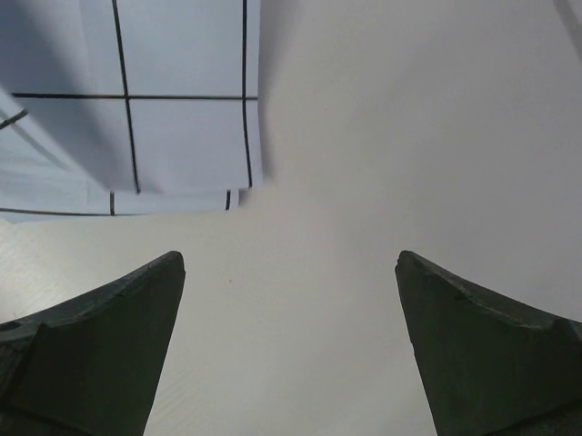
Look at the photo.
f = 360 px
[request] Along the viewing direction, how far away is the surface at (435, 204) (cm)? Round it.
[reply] Approximately 33cm
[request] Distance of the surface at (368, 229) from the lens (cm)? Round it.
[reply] Approximately 31cm
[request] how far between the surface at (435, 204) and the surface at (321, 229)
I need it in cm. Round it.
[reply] Approximately 11cm
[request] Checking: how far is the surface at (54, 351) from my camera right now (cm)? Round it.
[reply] Approximately 7cm
